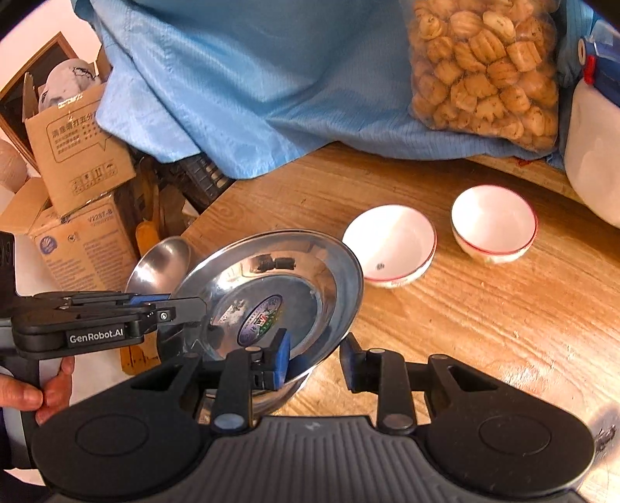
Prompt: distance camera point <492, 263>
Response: Seen from the camera, point <492, 263> lies at a depth of 22.0 cm.

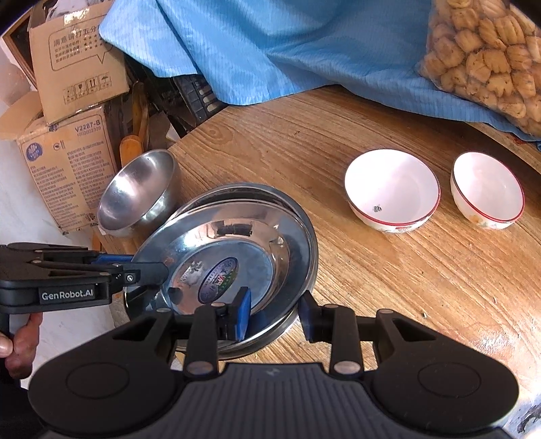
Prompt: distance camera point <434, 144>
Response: Seen from the camera, point <434, 144> lies at a depth of 25.2 cm.

